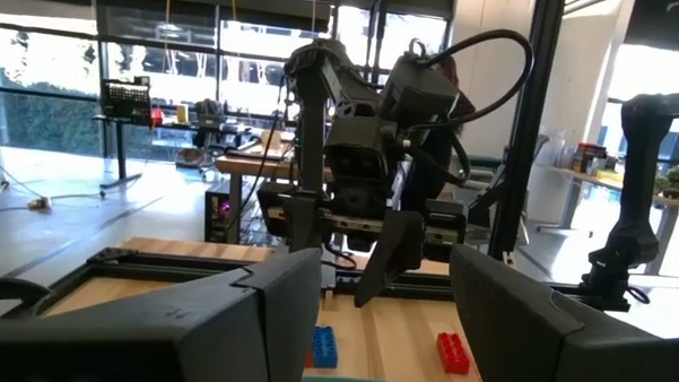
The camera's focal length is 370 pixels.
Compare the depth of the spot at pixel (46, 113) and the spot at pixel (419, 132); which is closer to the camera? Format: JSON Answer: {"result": "spot at pixel (419, 132)"}
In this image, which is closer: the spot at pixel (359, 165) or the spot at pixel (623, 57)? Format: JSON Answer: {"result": "spot at pixel (359, 165)"}
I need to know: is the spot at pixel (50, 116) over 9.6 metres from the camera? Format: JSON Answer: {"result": false}
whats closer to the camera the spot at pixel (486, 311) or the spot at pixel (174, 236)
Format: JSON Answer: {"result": "spot at pixel (486, 311)"}
